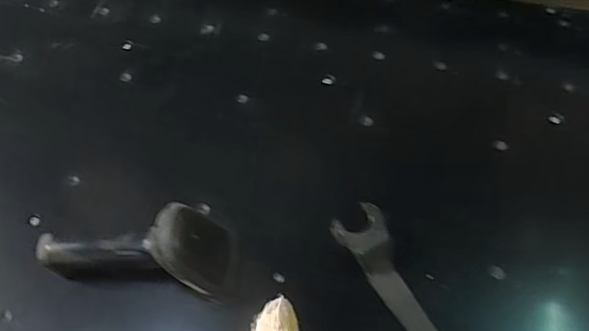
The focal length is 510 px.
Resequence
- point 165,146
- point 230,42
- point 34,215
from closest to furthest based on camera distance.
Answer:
point 34,215
point 165,146
point 230,42

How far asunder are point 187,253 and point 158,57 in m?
0.28

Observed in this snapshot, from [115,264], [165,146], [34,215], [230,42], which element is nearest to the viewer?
[115,264]

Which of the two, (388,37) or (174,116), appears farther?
(388,37)

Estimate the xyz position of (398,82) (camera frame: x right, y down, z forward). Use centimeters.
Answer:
(11.8, -9.4, 58.5)

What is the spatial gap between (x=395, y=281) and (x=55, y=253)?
298 mm

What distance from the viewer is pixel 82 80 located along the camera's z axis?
0.58 meters

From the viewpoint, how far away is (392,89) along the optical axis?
58.2 centimetres

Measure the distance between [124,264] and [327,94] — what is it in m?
0.29

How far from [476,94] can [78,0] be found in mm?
508

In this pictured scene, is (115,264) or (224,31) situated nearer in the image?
(115,264)

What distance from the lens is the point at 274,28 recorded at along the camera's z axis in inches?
24.67

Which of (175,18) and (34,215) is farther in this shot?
(175,18)

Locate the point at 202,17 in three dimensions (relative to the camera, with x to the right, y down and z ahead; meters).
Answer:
(-0.116, -0.186, 0.637)

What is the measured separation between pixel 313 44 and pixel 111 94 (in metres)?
0.24

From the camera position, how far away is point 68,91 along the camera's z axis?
57.1 centimetres

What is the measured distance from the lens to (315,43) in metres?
0.62

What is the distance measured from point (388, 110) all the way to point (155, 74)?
0.27 meters

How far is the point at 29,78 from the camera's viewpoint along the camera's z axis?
22.79 inches

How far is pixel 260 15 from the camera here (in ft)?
2.09

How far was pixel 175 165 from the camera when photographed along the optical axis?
1.788 feet

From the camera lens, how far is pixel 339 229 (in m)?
0.45

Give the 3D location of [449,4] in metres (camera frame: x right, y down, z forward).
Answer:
(0.200, -0.209, 0.665)
